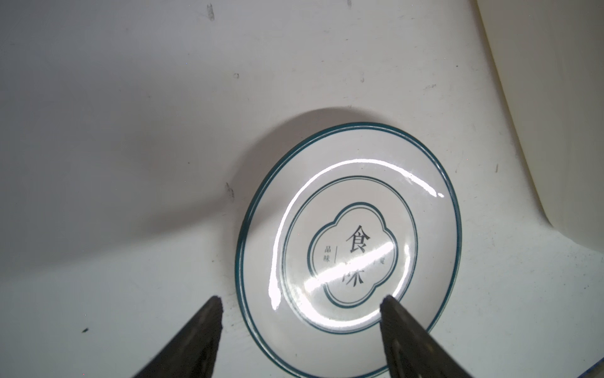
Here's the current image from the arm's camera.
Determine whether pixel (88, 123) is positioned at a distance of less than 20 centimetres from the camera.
Yes.

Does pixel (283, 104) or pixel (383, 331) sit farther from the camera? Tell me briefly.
Farther: pixel (283, 104)

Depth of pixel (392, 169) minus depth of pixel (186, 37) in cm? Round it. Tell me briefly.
Around 4 centimetres, I think.

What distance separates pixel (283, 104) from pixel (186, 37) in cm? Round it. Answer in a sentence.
My estimate is 7 centimetres.

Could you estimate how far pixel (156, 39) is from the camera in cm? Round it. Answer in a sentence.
Pixel (156, 39) sits about 13 centimetres away.

